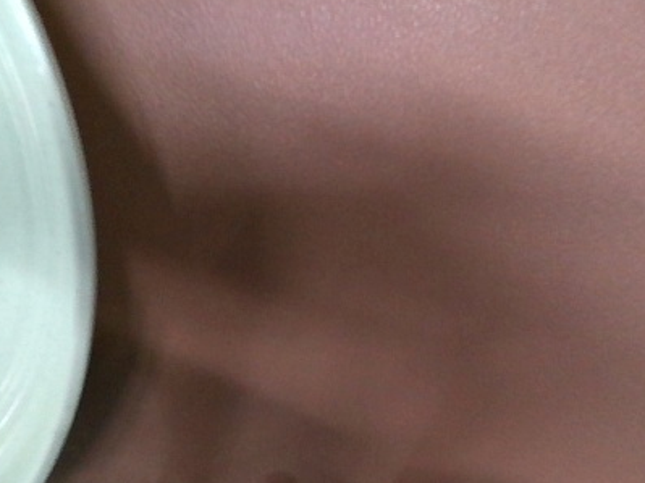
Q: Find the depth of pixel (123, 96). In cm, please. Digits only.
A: 12.5
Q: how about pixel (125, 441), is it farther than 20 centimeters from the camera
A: no
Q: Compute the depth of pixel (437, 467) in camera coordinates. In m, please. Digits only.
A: 0.142
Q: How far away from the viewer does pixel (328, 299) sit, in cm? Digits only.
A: 13.4
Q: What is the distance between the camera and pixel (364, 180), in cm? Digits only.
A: 12.7
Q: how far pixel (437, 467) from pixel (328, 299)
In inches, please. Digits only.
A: 1.9
